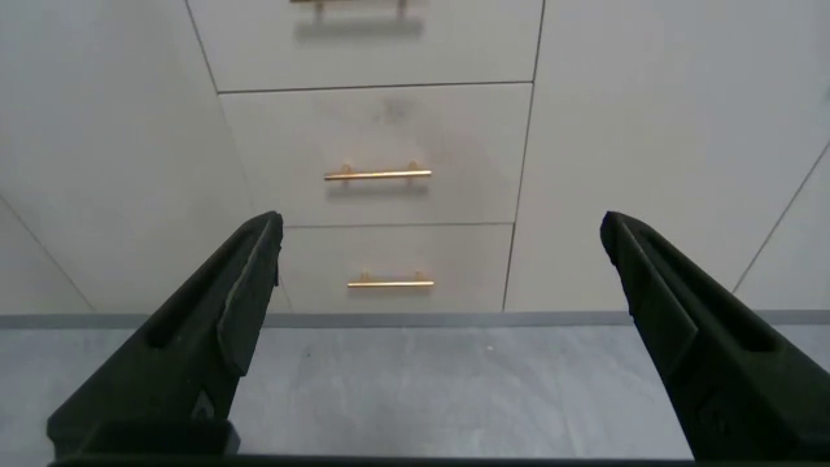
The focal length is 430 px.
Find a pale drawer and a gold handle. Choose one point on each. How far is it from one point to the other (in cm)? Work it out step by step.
Pale drawer: pixel (280, 44), depth ≈ 52.2 cm
Gold handle: pixel (413, 173), depth ≈ 62.7 cm
Difference in the image plane ≈ 21.8 cm
Depth difference = 62.7 - 52.2 = 10.5 cm
Total distance = √(difference in the image plane² + depth difference²) = √(21.8² + 10.5²) = 24.2 cm
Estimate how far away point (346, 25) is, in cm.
50.7
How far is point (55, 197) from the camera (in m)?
0.68
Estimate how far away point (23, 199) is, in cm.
68.5
